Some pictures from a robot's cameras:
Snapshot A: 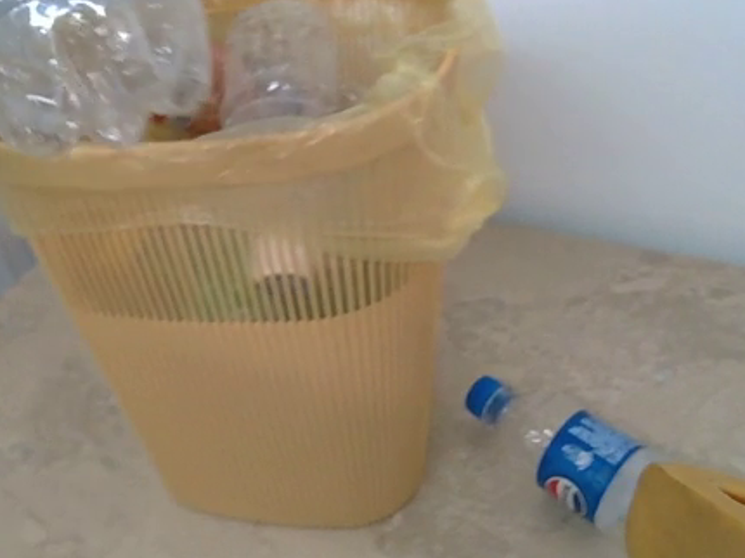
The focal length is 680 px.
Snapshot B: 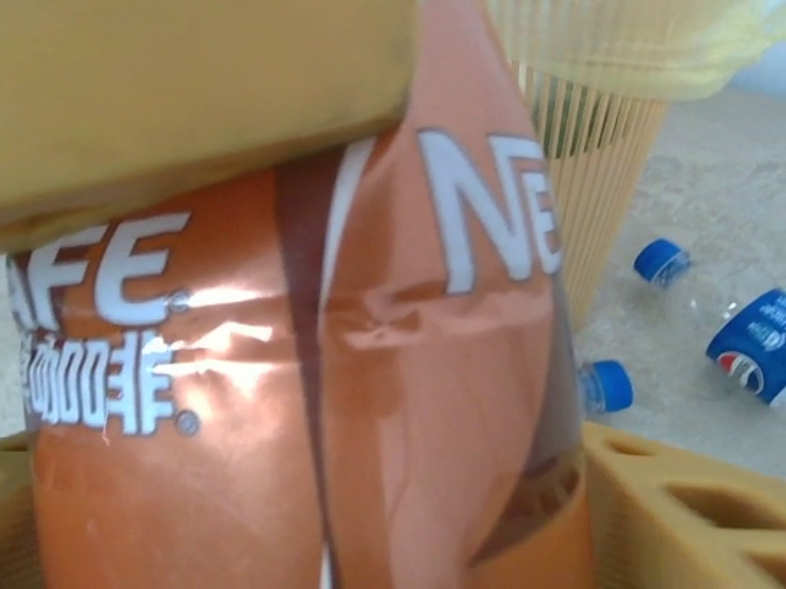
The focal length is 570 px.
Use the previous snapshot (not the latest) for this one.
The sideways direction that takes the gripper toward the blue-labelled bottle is left.
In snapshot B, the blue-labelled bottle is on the right.
